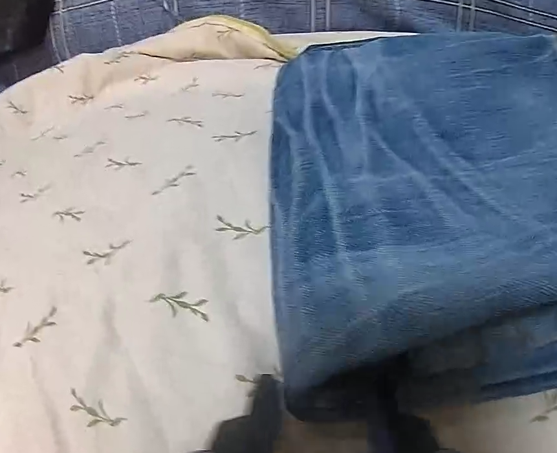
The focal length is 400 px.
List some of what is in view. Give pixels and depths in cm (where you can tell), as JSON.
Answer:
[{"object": "blue denim pants", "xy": [477, 216]}, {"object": "cream leaf-print bedcover", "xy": [70, 255], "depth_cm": 20.7}]

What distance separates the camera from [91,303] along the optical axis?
184 mm

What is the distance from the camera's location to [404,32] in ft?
1.318

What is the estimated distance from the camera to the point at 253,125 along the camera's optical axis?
0.278 m

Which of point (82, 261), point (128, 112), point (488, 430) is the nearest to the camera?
point (488, 430)

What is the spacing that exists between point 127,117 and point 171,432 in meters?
0.246

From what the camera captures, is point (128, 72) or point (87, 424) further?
point (128, 72)

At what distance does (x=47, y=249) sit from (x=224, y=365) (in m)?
0.137

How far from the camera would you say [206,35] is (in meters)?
0.352

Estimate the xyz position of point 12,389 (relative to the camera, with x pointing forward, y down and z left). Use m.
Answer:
(0.152, 0.074, 0.133)

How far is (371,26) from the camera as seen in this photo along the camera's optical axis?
1.311 ft

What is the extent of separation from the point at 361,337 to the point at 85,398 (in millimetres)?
128

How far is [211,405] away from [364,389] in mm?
70

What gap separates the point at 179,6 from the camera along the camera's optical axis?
1.202 feet

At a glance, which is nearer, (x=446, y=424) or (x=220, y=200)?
(x=446, y=424)

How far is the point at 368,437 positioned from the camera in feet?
0.440

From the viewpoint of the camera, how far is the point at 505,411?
13.4 centimetres

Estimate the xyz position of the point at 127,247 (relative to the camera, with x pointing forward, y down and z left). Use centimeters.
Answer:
(20.7, 1.0, 8.3)
